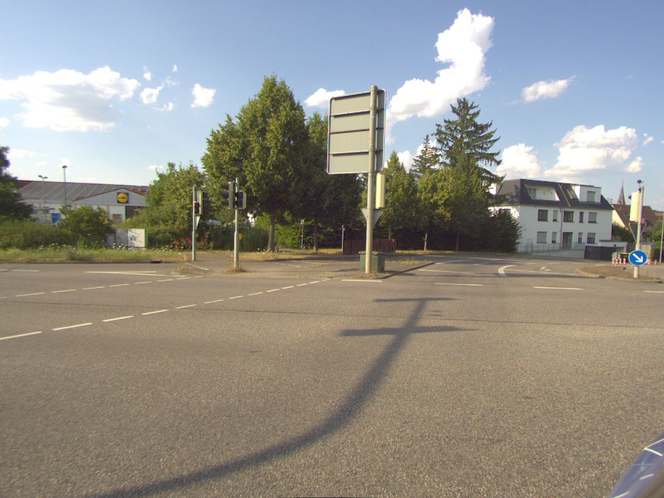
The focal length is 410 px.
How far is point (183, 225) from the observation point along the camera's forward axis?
27573 mm

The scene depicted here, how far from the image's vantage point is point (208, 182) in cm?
2449

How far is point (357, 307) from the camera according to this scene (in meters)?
8.21

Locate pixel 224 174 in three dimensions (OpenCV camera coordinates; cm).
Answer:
(-560, -372, 2132)

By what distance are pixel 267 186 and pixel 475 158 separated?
95.2 ft

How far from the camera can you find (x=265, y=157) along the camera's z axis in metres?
21.6

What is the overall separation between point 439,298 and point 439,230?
3530cm

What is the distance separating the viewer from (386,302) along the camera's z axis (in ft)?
29.3

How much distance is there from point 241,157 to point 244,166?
1.50 meters

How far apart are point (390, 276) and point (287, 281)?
374 centimetres

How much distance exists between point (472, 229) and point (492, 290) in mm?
34734

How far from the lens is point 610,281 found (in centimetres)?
1442

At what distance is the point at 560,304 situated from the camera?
9190 mm

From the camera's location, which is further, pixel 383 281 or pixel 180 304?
pixel 383 281

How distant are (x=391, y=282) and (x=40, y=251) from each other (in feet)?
49.1

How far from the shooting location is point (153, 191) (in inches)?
1525

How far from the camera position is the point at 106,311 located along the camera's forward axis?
24.0 ft

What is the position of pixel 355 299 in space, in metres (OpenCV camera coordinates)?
(0.51, 1.08, 9.15)

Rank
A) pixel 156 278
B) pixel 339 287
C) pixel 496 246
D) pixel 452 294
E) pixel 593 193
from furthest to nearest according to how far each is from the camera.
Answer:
pixel 593 193 → pixel 496 246 → pixel 156 278 → pixel 339 287 → pixel 452 294

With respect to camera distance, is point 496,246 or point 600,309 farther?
point 496,246

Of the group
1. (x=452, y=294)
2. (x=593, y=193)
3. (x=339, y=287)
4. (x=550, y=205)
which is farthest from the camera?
(x=593, y=193)

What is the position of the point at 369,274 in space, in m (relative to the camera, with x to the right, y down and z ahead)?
(1.23, 0.79, 13.62)

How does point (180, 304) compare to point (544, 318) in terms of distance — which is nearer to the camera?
point (544, 318)
